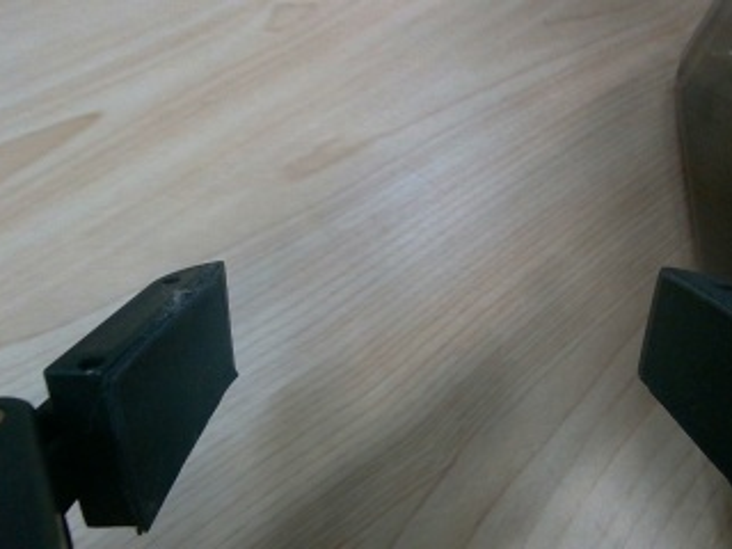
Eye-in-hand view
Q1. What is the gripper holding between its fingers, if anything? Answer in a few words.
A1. Nothing

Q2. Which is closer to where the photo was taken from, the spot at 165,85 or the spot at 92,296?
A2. the spot at 92,296

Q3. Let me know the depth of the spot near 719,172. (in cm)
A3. 16.1 cm

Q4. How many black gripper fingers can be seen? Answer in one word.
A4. Two

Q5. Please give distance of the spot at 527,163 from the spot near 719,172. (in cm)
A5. 6.7 cm

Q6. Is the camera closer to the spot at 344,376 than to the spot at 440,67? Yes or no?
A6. yes

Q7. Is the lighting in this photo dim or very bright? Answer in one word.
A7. Dim

